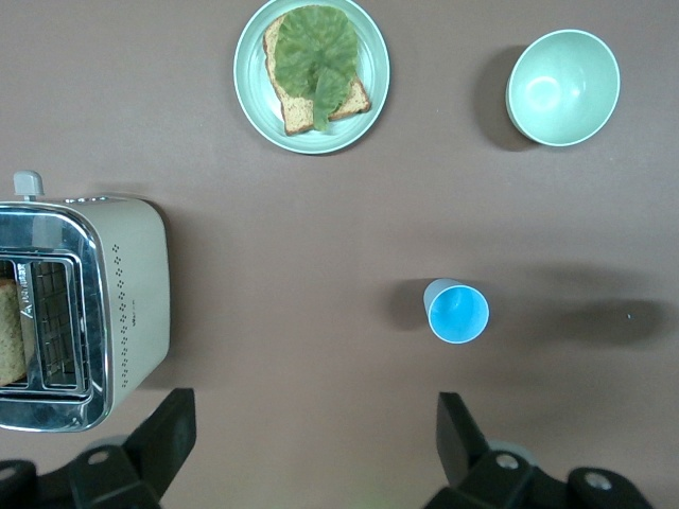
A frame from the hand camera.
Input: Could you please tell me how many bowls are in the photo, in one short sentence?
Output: There is one bowl.
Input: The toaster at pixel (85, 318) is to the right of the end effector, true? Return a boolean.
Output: False
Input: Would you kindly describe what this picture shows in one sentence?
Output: A robot's black gripper is above a grey-brown surface holding a pale toaster with bread in it, a plate with bread and a green leaf on it, a light green bowl and a small blue cup.
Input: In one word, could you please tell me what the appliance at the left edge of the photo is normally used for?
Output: Toasting
